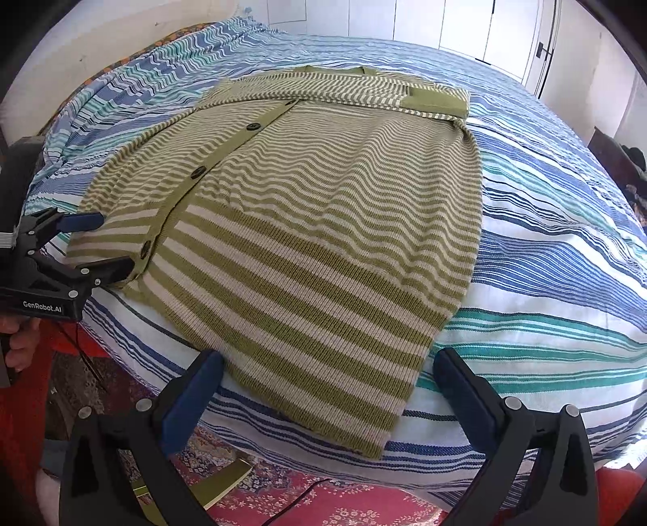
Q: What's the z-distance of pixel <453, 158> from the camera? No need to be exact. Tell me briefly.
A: Estimated at 7 inches.
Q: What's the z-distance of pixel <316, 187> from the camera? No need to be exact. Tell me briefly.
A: Estimated at 6 inches.
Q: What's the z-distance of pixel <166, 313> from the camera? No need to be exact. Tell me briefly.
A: Estimated at 5 inches.
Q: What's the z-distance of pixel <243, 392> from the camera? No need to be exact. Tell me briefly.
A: Estimated at 4 inches.
